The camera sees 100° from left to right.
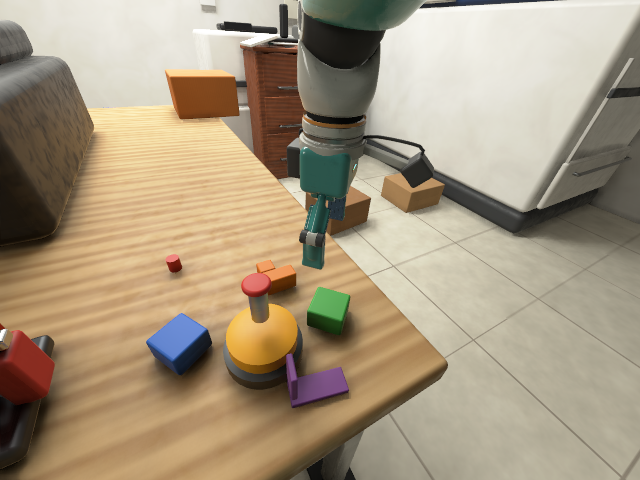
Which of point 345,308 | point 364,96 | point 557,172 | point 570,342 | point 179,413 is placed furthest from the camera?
point 557,172

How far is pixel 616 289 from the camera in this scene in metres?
1.696

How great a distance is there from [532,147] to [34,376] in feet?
8.257

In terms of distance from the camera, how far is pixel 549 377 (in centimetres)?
121.3

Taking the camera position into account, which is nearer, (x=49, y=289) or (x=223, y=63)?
(x=49, y=289)

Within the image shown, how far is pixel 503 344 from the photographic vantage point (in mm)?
1336

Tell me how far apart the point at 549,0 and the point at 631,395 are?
220.8 cm

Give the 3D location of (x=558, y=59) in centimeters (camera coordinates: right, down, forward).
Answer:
(145.4, -110.0, 163.8)

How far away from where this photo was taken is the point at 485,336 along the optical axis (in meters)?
1.368

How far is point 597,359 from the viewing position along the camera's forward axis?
1298mm

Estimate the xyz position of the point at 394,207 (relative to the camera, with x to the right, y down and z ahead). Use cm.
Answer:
(66.2, -28.9, 238.6)

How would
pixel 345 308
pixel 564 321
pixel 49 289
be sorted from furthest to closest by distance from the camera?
1. pixel 564 321
2. pixel 49 289
3. pixel 345 308

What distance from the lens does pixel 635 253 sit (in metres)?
2.021

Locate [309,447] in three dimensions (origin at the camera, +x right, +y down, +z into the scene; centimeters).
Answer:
(-1.3, 24.7, 32.0)

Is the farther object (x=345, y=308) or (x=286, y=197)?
(x=286, y=197)

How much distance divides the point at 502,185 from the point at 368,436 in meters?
2.030

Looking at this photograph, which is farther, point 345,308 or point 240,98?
point 240,98

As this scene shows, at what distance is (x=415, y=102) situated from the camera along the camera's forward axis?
8.578ft

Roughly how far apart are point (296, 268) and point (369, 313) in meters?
0.176

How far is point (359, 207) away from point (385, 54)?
1892mm

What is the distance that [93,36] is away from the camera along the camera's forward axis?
9.772ft

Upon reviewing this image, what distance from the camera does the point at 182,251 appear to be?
0.587 m

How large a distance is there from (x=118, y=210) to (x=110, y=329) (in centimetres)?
40.1
